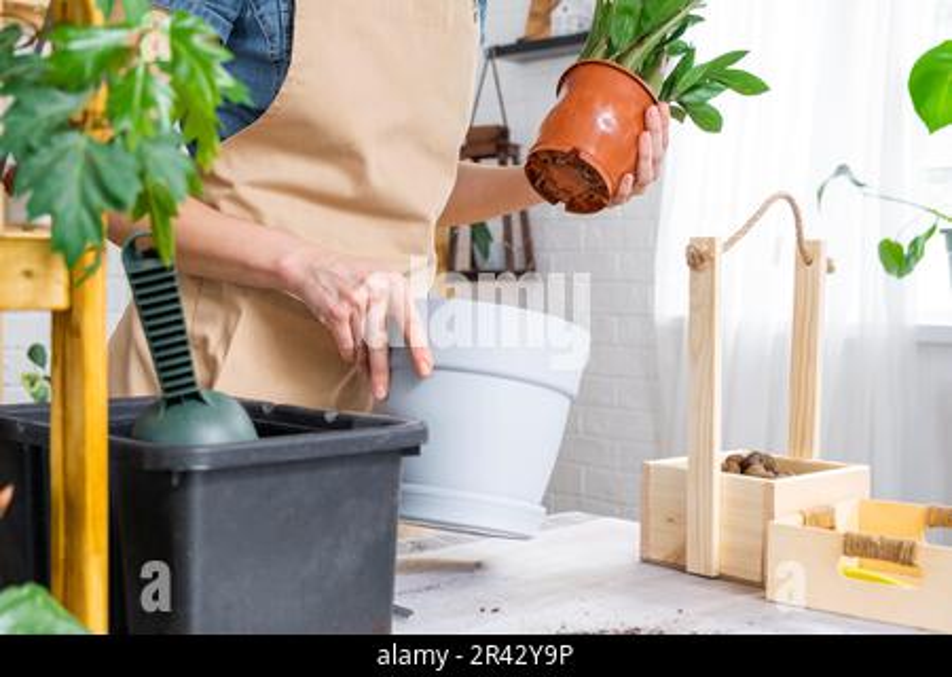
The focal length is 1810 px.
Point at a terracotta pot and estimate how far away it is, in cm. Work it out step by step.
Location: (591, 136)
Edge pixels: (561, 202), (620, 66)
Apparent span = sqrt((620 - 561)^2 + (202 - 66)^2) = 148 px
Real span ≈ 12.5 cm
Distance from the camera = focal length * real span / apparent span = 1810 * 12.5 / 148 = 152.9 cm
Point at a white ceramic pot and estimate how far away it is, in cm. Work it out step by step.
Location: (487, 415)
Edge pixels: (462, 529), (513, 307)
Apparent span = sqrt((513 - 462)^2 + (529 - 307)^2) = 228 px
Real span ≈ 17.4 cm
Distance from the camera = focal length * real span / apparent span = 1810 * 17.4 / 228 = 138.1 cm
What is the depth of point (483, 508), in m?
1.394
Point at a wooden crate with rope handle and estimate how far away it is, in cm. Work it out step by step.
Location: (697, 481)
Edge pixels: (714, 574), (785, 193)
Apparent span = sqrt((785 - 714)^2 + (574 - 193)^2) = 388 px
Real span ≈ 35.1 cm
Distance from the camera = focal length * real span / apparent span = 1810 * 35.1 / 388 = 163.7 cm
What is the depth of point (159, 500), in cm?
105.7
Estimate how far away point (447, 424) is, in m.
1.379
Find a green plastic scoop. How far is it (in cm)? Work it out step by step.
Location: (176, 362)
Edge pixels: (132, 235), (204, 443)
Apparent span = sqrt((204 - 132)^2 + (443 - 235)^2) = 220 px
Real span ≈ 13.0 cm
Distance from the camera = focal length * real span / apparent span = 1810 * 13.0 / 220 = 107.0 cm
